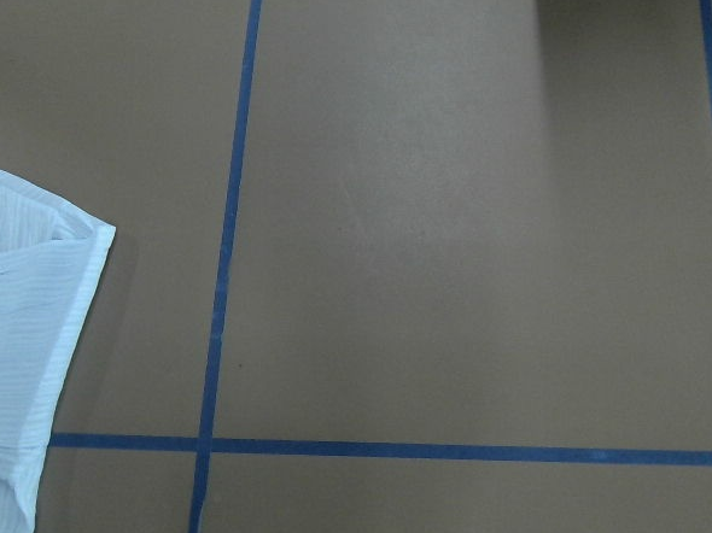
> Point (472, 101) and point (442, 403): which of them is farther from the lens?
point (472, 101)
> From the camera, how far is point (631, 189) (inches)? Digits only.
17.5
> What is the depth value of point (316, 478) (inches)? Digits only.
15.5
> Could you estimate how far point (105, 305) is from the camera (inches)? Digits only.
17.3
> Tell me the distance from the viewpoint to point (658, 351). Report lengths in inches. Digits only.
16.1
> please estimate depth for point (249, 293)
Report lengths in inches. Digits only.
17.1
